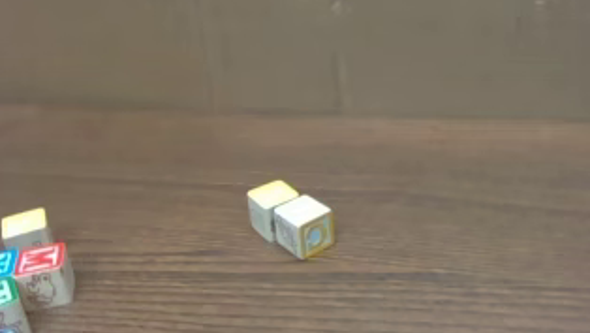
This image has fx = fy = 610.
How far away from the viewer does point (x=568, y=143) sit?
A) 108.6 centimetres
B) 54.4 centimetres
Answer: B)
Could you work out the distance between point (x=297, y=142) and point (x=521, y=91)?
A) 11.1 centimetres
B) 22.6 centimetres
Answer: B)
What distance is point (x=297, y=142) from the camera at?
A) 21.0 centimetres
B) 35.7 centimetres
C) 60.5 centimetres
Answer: C)
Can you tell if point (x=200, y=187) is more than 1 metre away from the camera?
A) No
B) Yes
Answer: A)
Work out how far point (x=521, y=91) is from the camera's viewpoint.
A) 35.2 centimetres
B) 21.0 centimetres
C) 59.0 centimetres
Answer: C)
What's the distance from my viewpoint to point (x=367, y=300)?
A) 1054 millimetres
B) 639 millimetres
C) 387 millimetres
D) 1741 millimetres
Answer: C)
